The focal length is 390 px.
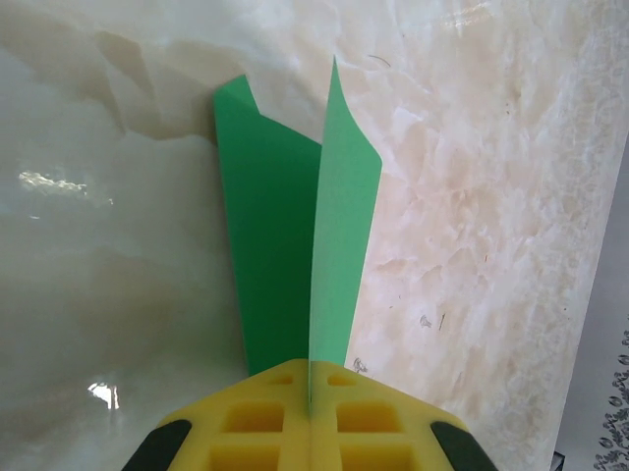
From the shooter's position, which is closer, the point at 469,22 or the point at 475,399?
the point at 469,22

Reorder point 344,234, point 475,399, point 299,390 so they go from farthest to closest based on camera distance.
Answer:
point 475,399 → point 344,234 → point 299,390

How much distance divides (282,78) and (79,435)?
0.11 m

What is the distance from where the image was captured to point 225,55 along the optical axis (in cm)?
10.2

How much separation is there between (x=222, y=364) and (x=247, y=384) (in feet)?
0.15

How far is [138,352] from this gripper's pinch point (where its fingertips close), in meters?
0.04

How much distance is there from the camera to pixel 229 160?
107mm

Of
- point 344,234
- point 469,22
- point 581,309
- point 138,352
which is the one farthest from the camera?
point 581,309

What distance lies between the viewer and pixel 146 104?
0.297 feet

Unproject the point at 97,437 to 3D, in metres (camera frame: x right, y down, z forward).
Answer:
(-0.053, 0.050, 0.096)

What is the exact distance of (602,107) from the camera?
38.8 centimetres

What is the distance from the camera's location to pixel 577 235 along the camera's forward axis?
15.78 inches

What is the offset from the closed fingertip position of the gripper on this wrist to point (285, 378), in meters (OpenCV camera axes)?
(-0.006, -0.005, -0.013)

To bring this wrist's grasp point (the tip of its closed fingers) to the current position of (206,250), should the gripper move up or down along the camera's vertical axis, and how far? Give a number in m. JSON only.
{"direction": "up", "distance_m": 0.031}

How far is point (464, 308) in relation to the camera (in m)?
0.23

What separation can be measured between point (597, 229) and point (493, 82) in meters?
0.37

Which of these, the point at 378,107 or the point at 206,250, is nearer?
the point at 206,250

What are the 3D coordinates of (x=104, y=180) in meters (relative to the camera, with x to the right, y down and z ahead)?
(-0.046, -0.013, 0.087)

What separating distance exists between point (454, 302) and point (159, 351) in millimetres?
173

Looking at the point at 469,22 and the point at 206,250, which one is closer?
the point at 206,250

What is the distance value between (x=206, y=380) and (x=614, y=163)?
22.09 inches

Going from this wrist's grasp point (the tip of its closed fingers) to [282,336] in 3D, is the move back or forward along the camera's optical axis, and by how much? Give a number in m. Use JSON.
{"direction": "forward", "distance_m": 0.036}

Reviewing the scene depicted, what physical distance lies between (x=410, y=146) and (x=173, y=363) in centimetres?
12.6

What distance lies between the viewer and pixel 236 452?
5.8cm

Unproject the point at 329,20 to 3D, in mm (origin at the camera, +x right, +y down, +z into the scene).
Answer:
(7, -71, 125)

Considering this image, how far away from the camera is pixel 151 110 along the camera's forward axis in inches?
3.61

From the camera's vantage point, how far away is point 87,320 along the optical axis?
9.0 cm
